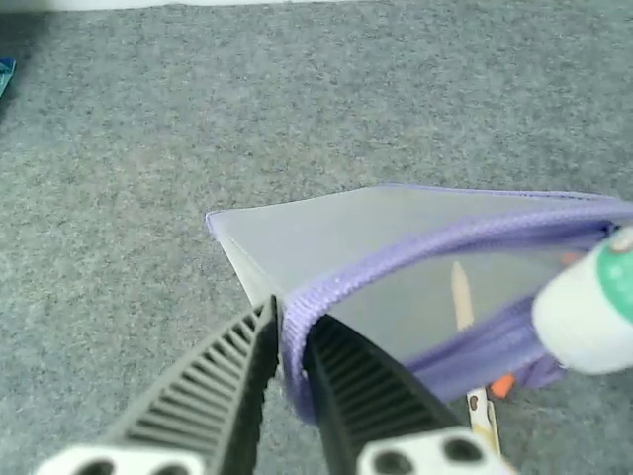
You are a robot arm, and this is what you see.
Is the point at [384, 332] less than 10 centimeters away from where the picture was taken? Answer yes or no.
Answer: no
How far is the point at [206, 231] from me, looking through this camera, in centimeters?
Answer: 31.2
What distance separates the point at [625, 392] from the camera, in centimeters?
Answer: 26.7
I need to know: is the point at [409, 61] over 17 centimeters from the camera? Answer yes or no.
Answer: yes
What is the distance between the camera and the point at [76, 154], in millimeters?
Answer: 340
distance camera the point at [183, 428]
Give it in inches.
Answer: 3.2
